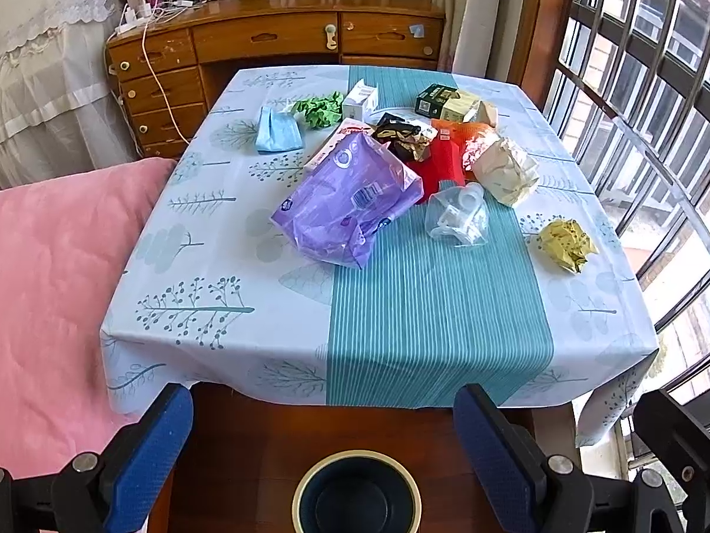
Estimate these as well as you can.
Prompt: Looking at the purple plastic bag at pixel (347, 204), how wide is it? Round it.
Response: 0.09 m.

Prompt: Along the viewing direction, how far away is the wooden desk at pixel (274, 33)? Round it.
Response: 0.96 m.

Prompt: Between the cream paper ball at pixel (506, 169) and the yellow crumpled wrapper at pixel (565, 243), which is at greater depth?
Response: The cream paper ball.

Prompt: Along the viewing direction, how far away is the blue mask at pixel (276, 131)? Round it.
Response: 0.49 m.

